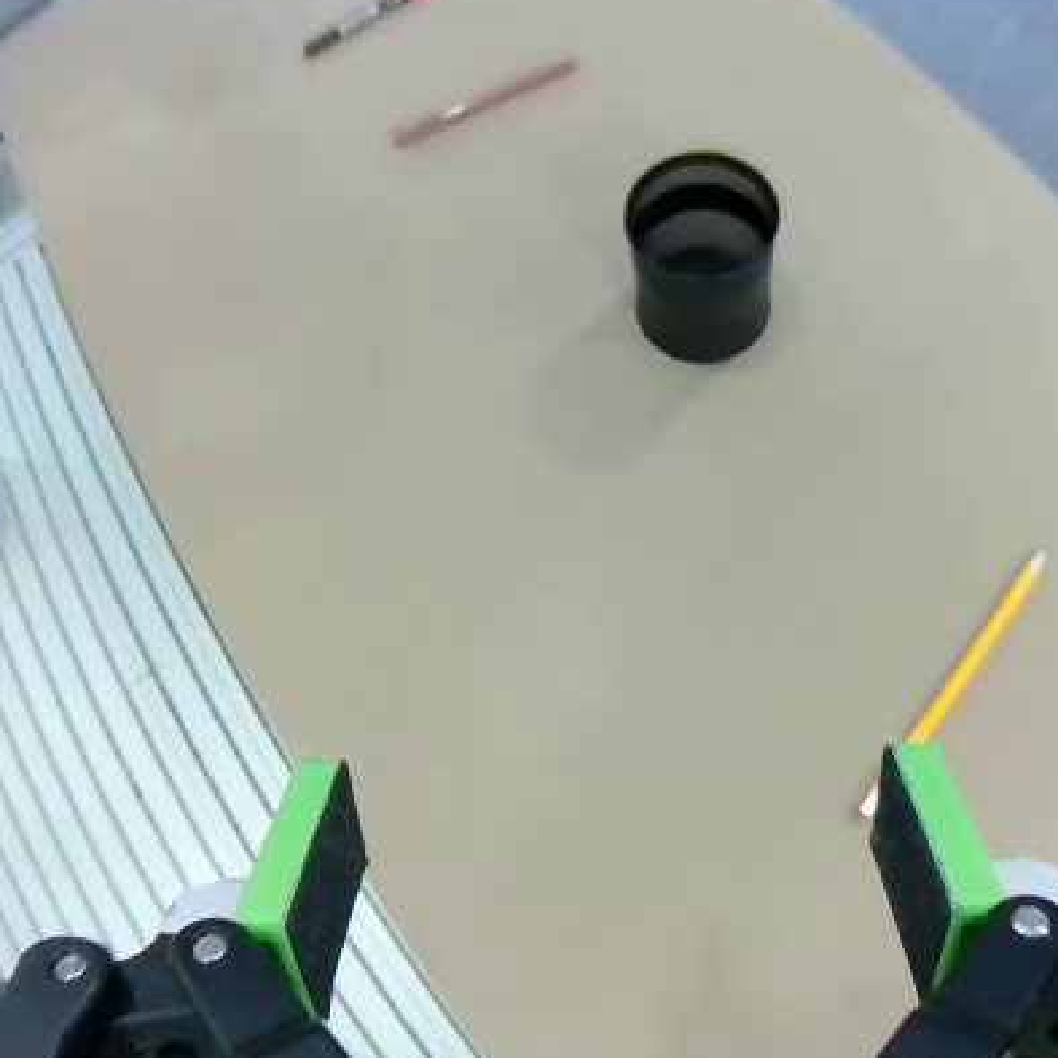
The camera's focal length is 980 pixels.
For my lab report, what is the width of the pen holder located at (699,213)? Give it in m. That'd be about 0.071 m.
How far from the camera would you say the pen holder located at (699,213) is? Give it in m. It's 0.549 m away.
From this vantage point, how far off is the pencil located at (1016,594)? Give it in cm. The pencil located at (1016,594) sits about 51.3 cm away.
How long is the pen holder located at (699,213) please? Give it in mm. 120 mm.
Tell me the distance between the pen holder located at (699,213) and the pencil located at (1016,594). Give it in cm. It comes to 28.3 cm.
